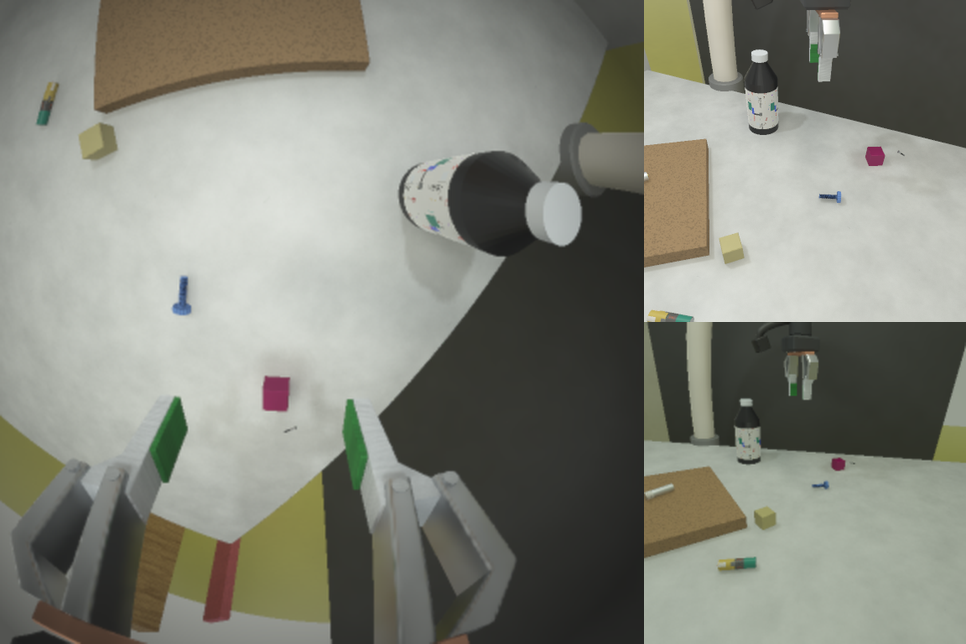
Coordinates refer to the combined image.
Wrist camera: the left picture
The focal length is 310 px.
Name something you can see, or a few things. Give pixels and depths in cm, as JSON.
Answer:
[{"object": "bottle", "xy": [489, 203], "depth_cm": 13.7}, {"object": "cube", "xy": [276, 392], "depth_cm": 29.8}, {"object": "bolt", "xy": [183, 304], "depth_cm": 26.9}, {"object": "battery", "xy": [47, 104], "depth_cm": 16.4}, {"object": "block", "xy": [97, 141], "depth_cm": 18.4}]

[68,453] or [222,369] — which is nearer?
[222,369]

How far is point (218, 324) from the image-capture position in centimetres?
29.3

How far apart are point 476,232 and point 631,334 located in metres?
0.392

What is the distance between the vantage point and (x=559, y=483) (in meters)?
0.290

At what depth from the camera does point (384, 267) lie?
0.282 meters

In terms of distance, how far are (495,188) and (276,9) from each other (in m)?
0.229

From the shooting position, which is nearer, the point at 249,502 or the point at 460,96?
the point at 460,96

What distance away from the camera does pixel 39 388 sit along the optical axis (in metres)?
0.312

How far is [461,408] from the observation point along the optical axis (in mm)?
543

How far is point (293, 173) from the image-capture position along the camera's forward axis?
0.242 metres

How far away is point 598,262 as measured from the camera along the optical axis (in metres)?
0.379

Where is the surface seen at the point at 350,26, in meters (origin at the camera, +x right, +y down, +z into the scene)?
(0.032, -0.245, 0.168)

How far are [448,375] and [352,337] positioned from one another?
41.6 cm

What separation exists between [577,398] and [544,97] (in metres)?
0.396

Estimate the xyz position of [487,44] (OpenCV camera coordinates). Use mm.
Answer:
(180, -282, 189)

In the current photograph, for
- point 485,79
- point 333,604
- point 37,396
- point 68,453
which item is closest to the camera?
point 485,79

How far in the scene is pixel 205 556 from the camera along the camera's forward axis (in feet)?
6.095
